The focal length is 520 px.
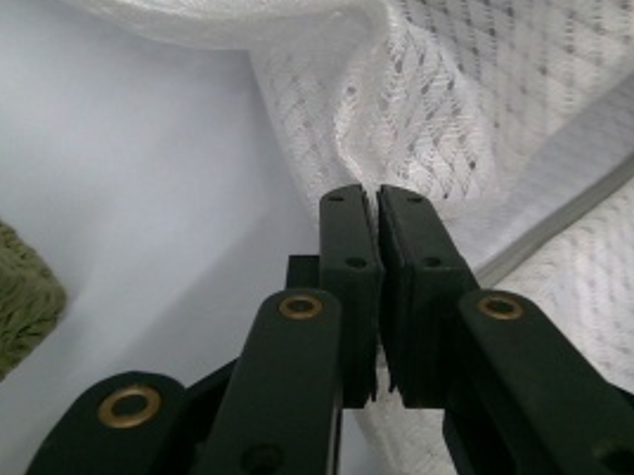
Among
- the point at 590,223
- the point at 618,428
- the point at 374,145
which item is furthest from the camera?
the point at 590,223

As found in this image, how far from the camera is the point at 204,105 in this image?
0.15 m

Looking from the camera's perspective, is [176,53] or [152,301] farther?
[176,53]

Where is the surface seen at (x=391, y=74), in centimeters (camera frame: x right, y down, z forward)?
(1.7, -3.7, 11.5)

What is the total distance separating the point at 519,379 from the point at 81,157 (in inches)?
4.89

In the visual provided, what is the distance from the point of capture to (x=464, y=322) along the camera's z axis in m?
0.07

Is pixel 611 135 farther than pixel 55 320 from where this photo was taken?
Yes

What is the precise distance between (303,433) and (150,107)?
11.9cm

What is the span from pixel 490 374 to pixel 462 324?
0.034 ft

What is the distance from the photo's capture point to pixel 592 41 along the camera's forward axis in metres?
0.12

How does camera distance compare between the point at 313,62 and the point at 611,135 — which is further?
the point at 611,135

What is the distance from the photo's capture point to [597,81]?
125mm

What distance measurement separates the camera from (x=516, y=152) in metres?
0.14

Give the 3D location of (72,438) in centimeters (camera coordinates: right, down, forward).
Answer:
(-2.6, 2.1, 5.5)

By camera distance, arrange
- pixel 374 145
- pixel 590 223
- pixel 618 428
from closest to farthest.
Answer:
1. pixel 618 428
2. pixel 374 145
3. pixel 590 223

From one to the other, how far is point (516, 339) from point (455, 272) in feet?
0.05

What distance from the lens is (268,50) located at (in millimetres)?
129

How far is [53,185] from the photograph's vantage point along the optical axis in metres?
0.14

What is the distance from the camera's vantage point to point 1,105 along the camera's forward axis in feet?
0.46

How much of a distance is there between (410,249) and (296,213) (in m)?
0.06

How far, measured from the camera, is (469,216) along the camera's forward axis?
0.462ft

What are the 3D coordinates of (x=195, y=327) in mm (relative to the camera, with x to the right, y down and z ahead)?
(-31, 23, 131)
